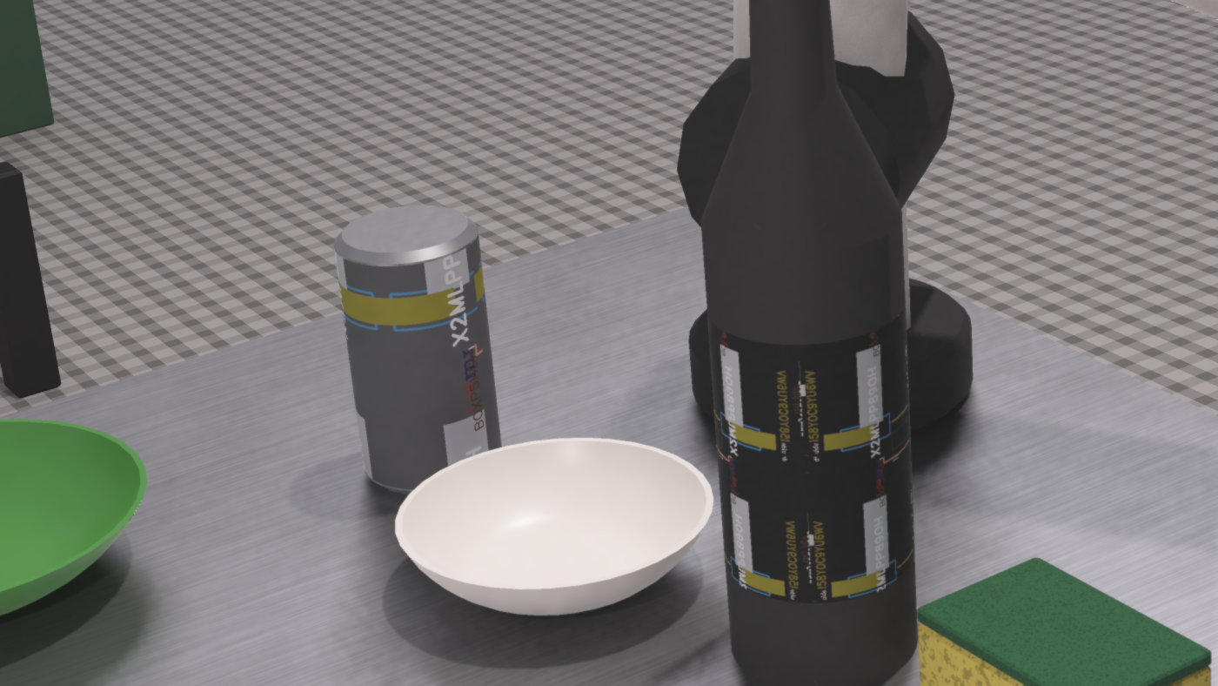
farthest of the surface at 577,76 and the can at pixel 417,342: the surface at 577,76
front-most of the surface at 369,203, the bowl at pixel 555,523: the bowl at pixel 555,523
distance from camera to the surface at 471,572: 1.11 meters
